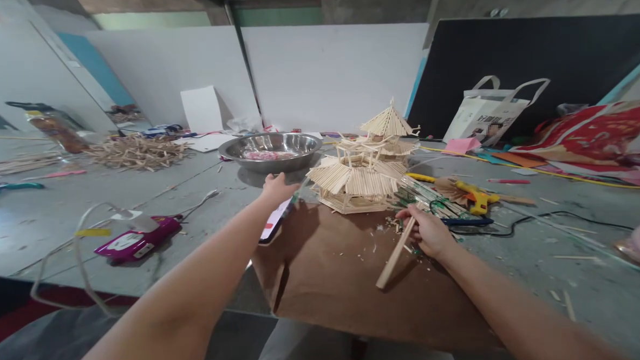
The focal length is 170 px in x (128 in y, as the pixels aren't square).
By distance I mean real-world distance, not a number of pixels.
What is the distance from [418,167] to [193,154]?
36.18 inches

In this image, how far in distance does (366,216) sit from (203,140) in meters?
0.92

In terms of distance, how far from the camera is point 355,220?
0.39 metres

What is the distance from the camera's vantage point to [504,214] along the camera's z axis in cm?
37.6

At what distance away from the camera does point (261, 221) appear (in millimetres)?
286

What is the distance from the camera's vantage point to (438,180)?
0.49m

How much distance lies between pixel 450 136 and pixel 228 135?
3.737 feet

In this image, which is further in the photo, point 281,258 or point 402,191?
point 402,191

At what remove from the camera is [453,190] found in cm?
44.6

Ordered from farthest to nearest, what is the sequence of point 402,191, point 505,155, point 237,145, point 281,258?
1. point 505,155
2. point 237,145
3. point 402,191
4. point 281,258

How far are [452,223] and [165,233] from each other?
58.5 cm

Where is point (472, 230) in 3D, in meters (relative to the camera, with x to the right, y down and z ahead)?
(0.327, 0.145, 0.343)

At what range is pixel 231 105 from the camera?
98.1cm

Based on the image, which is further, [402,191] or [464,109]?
[464,109]

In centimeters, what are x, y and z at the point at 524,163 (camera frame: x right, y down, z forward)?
(79.7, -8.5, 59.2)

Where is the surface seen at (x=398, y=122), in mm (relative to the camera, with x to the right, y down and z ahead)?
(230, -225, 476)

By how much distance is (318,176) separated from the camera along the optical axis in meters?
0.39

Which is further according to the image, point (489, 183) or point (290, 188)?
point (489, 183)

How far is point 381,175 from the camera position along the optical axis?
345mm

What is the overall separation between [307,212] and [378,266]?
0.21 m

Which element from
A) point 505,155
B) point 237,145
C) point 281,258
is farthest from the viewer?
point 505,155

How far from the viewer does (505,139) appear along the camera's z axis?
0.82m

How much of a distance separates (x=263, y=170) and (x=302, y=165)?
0.420 ft
